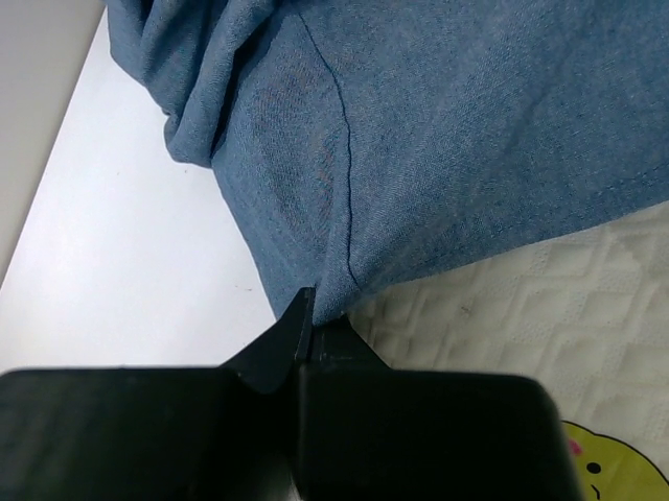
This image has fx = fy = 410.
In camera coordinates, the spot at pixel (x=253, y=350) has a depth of 9.0 centimeters.
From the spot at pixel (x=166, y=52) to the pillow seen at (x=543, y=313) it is 17.4 centimeters.
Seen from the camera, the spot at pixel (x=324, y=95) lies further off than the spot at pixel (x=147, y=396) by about 10.5 centimeters.
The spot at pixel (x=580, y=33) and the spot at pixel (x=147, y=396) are 11.6 centimeters apart.
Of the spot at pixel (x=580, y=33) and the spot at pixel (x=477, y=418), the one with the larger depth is the spot at pixel (x=580, y=33).
